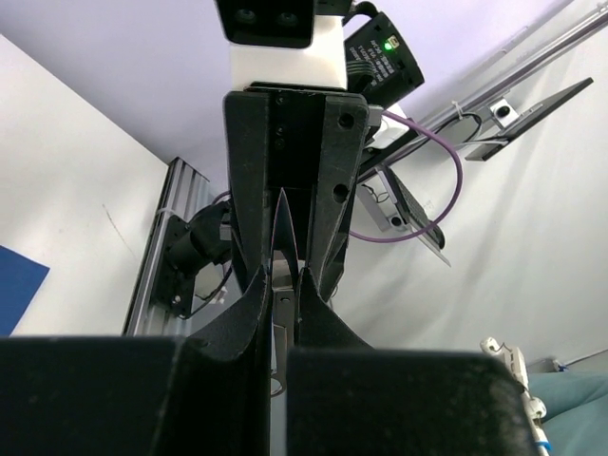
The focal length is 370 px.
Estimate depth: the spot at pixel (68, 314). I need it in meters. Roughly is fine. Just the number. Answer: 0.43
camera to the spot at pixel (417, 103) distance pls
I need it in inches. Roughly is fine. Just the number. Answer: 30
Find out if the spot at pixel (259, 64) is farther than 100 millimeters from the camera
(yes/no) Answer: Yes
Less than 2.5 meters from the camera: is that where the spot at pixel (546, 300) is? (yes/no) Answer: Yes
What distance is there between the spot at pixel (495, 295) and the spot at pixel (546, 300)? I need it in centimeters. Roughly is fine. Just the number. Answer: 21
